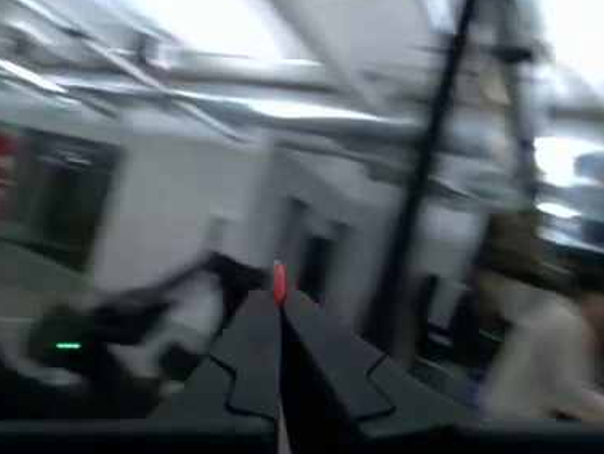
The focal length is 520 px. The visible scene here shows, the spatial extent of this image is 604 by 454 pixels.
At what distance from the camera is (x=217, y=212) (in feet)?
16.329

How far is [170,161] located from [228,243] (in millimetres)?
964

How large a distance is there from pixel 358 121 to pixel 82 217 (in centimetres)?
267.3

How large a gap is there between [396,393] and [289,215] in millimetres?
5041

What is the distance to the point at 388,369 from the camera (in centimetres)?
7.2

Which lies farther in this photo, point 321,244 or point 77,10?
point 321,244

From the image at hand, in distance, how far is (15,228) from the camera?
4.606 m

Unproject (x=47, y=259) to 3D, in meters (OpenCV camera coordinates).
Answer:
(-2.451, 0.311, 4.721)

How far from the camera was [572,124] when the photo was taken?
3395 mm

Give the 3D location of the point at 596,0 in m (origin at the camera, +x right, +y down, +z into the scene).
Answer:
(1.227, -0.954, 2.365)

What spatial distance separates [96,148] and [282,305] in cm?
506.7

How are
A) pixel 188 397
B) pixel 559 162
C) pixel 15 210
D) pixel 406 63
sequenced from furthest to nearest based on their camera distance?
pixel 15 210 > pixel 559 162 > pixel 406 63 > pixel 188 397

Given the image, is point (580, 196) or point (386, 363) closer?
point (386, 363)

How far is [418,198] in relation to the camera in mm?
742

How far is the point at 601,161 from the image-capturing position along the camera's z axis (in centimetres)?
367.6

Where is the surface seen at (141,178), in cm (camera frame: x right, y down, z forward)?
(-154.0, -46.1, 483.4)

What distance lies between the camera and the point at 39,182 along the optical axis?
461.9 cm

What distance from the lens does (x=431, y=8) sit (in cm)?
283.1

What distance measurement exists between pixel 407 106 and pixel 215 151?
191.7 centimetres

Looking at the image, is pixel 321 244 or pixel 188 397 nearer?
pixel 188 397

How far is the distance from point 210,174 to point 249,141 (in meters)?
0.479

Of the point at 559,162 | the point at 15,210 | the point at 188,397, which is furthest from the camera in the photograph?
the point at 15,210

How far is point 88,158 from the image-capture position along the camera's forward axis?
4.698 meters
